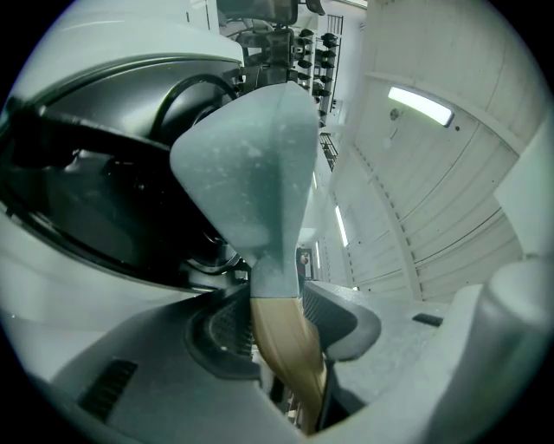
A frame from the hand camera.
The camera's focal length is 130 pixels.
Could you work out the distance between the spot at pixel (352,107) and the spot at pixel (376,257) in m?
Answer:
That's roughly 3.43 m.
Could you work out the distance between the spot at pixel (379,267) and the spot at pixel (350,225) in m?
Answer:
That's roughly 1.49 m.
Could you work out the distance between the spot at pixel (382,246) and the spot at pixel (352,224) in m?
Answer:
That's roughly 1.23 m.
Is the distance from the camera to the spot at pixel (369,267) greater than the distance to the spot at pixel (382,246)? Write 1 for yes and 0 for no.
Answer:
1
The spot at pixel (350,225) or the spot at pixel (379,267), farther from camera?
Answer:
It's the spot at pixel (350,225).
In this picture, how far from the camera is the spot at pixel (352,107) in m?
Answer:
Around 2.27 m.
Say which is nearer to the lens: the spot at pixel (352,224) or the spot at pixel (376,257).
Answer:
That would be the spot at pixel (376,257).
